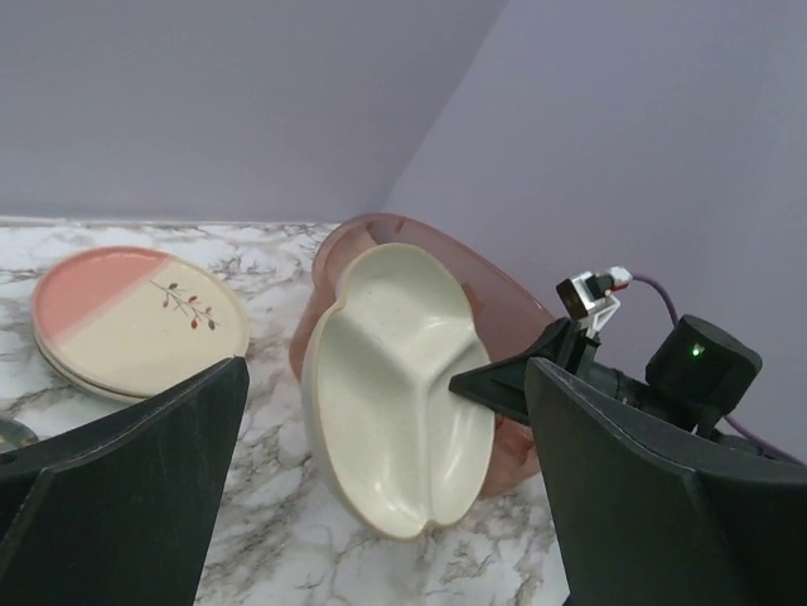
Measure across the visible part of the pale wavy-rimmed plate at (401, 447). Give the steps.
True span ≈ 19.8 cm
Edge pixels: (383, 245), (410, 540)
Apparent span = √((410 - 383)² + (540 - 245)²) = 296 px
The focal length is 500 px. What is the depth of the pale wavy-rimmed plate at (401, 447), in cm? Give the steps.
Distance = focal length · true span / apparent span = 500 · 19.8 / 296 = 33.4 cm
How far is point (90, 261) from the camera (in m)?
0.532
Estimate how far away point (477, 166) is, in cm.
87.4
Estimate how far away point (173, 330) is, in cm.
53.1
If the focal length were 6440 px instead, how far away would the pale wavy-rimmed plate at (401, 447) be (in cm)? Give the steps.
Distance = focal length · true span / apparent span = 6440 · 19.8 / 296 = 430.8 cm
